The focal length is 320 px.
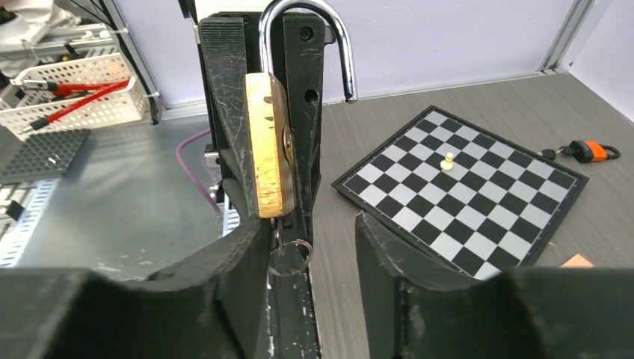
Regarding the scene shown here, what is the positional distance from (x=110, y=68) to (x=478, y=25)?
929mm

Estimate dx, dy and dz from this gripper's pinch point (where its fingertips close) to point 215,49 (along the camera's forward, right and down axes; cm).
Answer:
(1.0, -4.8, -8.1)

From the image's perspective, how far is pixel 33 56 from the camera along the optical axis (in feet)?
3.279

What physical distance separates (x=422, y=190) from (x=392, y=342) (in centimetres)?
49.9

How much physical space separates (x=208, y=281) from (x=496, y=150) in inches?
25.48

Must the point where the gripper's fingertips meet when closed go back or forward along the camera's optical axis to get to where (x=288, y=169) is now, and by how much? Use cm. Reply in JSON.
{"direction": "back", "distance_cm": 2.2}

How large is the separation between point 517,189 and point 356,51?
0.457 m

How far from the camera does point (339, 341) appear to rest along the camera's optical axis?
420 mm

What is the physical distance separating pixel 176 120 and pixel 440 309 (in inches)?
31.21

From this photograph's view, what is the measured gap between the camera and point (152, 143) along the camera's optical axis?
2.281 feet

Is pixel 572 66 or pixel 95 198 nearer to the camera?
pixel 95 198

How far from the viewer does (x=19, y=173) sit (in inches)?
24.69

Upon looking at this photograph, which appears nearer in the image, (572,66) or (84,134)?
(84,134)

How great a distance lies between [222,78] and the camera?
0.529ft

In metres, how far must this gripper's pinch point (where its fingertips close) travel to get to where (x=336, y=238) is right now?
0.380

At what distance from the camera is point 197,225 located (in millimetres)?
547

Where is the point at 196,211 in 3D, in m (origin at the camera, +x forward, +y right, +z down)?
(0.569, -0.216, 0.054)

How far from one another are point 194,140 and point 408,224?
476 millimetres

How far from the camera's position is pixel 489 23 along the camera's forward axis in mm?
755

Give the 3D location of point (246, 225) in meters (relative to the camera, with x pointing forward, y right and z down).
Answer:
(0.119, -0.027, 0.017)

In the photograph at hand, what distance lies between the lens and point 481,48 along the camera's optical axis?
0.803 metres

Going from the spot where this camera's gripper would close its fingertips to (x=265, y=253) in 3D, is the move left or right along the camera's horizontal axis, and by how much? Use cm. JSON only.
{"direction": "left", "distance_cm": 1.9}

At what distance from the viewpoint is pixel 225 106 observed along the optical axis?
16.2 cm

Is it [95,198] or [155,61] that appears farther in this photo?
[155,61]

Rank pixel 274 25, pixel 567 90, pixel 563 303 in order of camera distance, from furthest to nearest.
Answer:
pixel 567 90, pixel 274 25, pixel 563 303

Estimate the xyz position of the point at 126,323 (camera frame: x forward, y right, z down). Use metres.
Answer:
(0.044, -0.027, 0.020)

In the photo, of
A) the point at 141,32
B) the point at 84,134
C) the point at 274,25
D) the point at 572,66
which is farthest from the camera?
the point at 572,66
